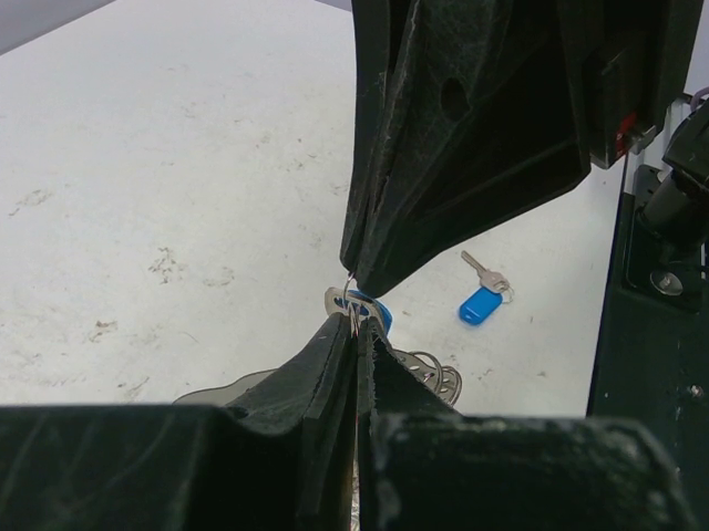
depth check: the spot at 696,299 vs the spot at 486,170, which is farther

spot at 696,299

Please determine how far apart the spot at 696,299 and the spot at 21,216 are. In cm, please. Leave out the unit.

60.4

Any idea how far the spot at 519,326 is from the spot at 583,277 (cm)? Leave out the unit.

9.5

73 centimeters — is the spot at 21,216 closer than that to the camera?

Yes.

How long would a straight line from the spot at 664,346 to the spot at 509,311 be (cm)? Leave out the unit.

13.5

